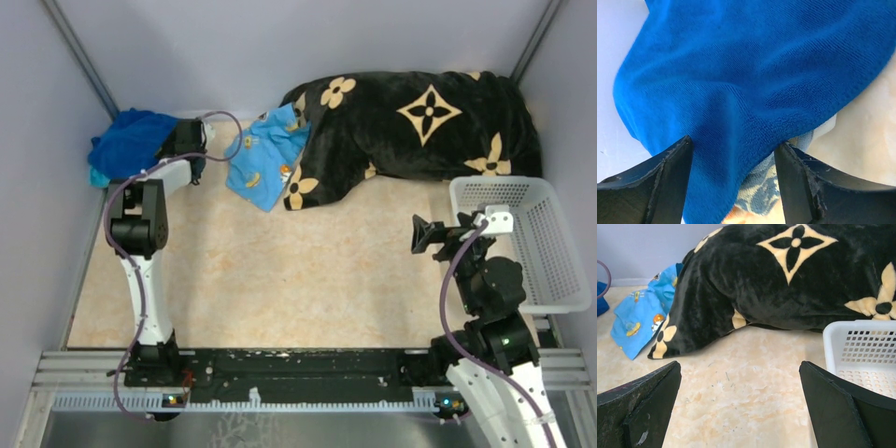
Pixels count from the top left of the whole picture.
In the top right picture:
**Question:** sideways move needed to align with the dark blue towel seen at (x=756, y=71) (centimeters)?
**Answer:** right 1.7 cm

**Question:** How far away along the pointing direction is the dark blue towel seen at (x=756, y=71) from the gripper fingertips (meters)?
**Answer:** 0.038 m

